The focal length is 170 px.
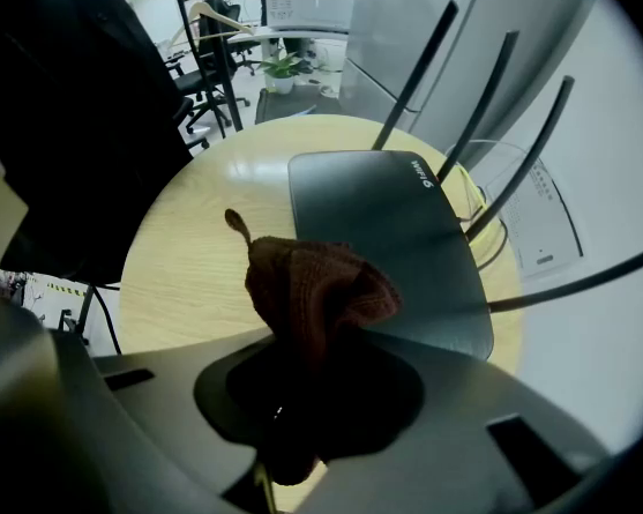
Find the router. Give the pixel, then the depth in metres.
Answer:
[404,235], 0.154 metres

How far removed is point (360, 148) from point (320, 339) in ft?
0.902

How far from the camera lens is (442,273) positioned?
0.147 m

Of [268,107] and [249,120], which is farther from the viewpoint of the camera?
[249,120]

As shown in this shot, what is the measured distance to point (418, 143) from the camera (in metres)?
0.269

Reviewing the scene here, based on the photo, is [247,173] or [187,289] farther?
[247,173]

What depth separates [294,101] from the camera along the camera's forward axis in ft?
2.013

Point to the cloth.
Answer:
(318, 287)

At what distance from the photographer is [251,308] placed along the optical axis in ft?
0.536

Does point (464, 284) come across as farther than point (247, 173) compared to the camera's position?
No

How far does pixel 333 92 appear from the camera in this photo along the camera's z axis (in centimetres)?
65.6

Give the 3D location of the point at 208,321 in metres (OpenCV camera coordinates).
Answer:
(-0.114, 0.068, 0.154)

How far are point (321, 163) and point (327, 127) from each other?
15.1 cm

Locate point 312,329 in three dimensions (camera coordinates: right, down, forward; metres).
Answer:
(-0.005, 0.038, 0.089)

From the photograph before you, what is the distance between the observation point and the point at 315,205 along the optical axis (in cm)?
15.3

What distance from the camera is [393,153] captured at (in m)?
0.185

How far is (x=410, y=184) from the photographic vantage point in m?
0.173

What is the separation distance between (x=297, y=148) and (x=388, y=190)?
0.510 ft

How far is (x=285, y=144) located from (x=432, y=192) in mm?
215
